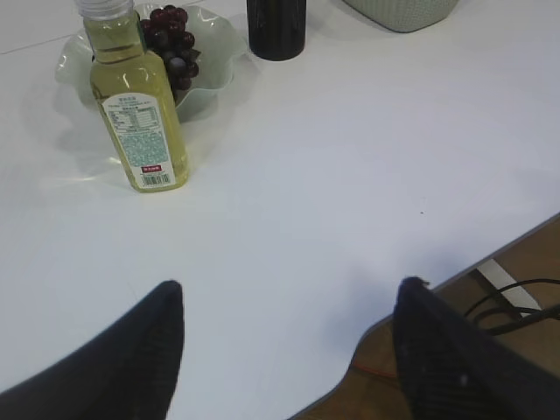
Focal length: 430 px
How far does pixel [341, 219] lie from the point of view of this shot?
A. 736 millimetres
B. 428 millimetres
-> B
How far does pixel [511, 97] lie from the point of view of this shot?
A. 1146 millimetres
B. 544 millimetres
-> B
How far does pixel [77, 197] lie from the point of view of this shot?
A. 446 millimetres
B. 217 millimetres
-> A
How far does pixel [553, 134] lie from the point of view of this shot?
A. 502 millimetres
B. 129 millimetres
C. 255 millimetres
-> A
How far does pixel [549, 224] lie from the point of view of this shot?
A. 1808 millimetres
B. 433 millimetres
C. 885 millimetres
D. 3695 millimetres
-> B
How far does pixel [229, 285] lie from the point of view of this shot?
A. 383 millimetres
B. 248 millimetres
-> A
